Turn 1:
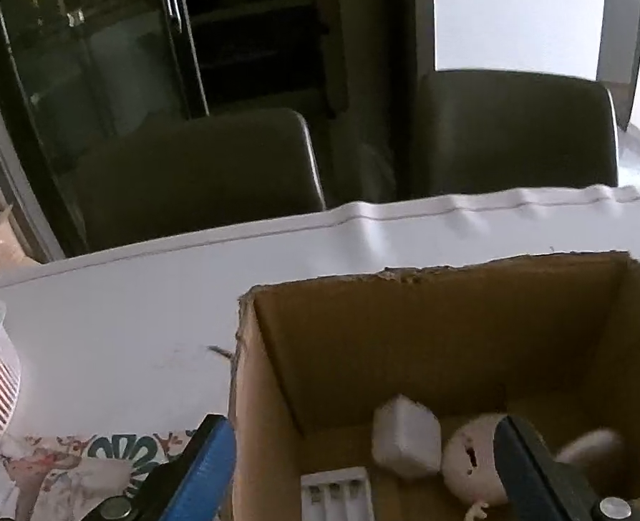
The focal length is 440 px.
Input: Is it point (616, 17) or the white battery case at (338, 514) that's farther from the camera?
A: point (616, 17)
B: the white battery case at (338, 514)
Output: A
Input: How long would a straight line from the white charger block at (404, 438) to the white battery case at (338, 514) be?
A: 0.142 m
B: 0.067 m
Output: B
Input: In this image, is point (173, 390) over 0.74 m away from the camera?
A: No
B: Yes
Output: A
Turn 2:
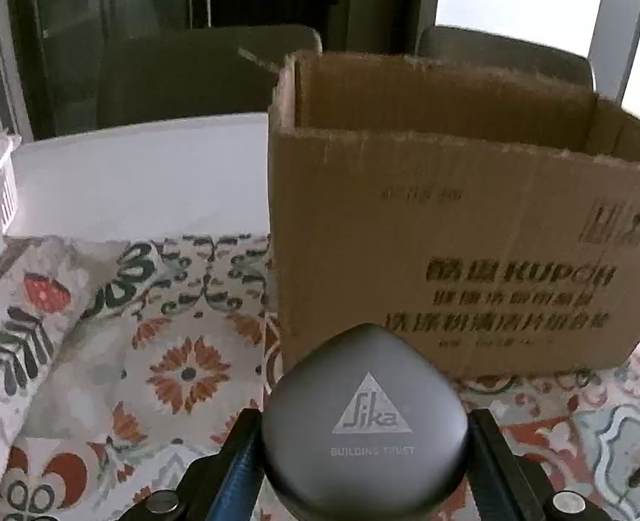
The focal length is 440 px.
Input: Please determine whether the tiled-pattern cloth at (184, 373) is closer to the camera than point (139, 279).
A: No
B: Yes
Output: B
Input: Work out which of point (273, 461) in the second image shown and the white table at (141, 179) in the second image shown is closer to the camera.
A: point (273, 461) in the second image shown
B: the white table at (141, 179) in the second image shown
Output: A
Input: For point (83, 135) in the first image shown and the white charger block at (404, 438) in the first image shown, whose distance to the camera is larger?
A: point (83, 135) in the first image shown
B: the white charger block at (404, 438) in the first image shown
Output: A
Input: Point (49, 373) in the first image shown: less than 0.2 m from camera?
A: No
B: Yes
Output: A
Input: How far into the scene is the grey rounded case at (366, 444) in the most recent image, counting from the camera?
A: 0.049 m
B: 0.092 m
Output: B
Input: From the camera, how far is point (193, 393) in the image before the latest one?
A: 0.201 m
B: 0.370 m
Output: B
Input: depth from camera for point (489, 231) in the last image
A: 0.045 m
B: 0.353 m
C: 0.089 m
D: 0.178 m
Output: D
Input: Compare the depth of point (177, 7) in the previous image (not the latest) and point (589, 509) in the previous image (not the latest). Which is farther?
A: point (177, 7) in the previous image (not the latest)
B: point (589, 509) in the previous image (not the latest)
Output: A
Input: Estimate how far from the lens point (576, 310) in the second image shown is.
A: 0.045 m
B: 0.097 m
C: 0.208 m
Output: C
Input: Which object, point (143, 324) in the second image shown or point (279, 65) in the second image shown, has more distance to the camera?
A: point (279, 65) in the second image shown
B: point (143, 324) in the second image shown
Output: A
